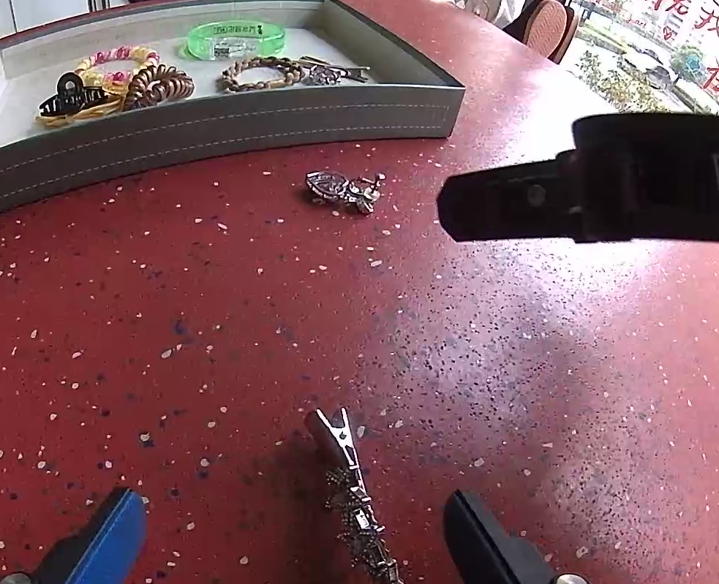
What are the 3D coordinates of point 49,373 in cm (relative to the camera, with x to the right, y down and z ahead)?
(-10.4, 2.4, 12.4)

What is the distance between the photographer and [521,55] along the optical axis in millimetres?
456

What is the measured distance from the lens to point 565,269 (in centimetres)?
21.2

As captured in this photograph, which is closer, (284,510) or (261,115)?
(284,510)

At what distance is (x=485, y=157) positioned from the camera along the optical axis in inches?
10.32

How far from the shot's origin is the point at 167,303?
15.1 centimetres

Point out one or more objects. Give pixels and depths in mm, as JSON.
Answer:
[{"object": "small silver brooch", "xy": [343, 191], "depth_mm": 201}, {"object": "long silver rhinestone hair clip", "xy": [359, 507], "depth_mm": 112}, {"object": "grey tray", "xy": [200, 129], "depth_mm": 192}]

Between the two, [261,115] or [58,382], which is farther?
[261,115]

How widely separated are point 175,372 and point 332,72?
0.23m

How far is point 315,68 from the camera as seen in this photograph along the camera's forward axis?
0.924 feet

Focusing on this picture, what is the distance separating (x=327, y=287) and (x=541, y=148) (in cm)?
21.7

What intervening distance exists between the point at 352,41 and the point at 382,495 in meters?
0.34

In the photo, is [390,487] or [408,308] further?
[408,308]

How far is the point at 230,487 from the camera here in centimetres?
11.6

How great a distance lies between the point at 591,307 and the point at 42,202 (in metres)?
0.27

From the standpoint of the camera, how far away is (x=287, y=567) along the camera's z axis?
105mm

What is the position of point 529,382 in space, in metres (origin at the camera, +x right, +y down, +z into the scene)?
(0.066, 0.032, 0.163)

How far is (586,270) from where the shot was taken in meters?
0.22
